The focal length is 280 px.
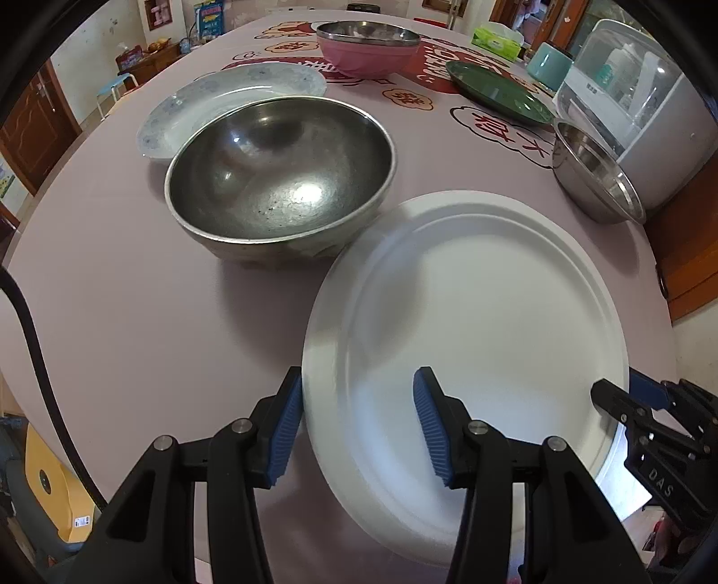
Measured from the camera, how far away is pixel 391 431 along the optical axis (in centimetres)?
11.8

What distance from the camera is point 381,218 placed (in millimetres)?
144

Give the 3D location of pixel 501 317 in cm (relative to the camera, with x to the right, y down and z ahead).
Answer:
(8.5, 0.7, 14.8)

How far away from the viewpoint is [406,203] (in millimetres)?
150

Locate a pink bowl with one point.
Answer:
(366, 49)

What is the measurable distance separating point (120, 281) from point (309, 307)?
0.134m

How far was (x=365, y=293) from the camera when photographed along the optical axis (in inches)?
5.15

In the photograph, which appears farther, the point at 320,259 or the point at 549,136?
the point at 549,136

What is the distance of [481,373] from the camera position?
13.4 centimetres

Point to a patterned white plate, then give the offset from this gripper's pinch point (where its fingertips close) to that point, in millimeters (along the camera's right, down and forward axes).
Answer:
(224, 103), offset (-133, -236, 67)

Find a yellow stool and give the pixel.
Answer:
[49,489]

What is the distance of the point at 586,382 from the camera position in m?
0.140

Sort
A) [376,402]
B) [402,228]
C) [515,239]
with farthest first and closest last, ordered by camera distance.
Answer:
1. [515,239]
2. [402,228]
3. [376,402]

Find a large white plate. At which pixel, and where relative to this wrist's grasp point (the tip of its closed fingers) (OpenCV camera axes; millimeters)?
(475, 324), offset (66, -24, 14)

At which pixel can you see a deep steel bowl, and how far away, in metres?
(278, 175), 0.133 metres

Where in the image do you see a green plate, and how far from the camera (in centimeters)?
[498,91], 28.1 centimeters

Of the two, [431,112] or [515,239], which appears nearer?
[515,239]

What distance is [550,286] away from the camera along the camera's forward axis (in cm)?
16.2

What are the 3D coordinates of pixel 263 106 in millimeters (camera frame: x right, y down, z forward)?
(-54, -113, 121)

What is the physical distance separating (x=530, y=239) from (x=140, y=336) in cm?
25.9

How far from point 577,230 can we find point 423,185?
6.43 inches

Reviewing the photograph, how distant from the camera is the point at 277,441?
7.4 cm

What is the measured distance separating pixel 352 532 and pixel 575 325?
193 millimetres
